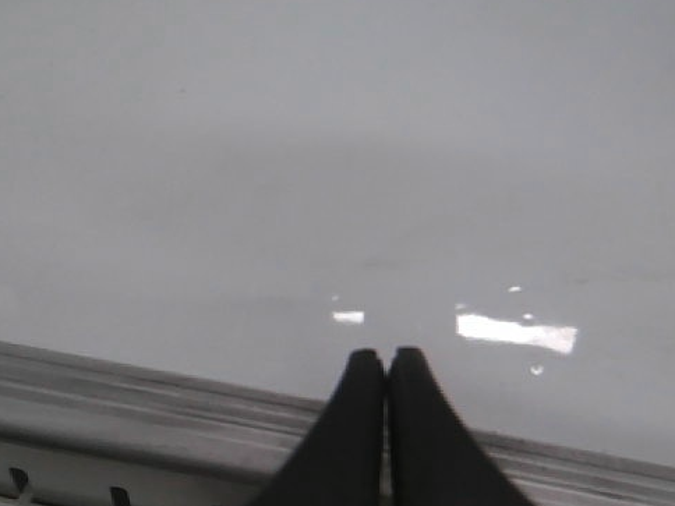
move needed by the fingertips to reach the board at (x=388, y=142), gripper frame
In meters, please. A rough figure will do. 0.00 left, 0.03 up, 0.06 forward
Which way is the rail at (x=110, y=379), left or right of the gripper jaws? left
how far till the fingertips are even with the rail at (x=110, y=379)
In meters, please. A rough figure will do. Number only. 0.04
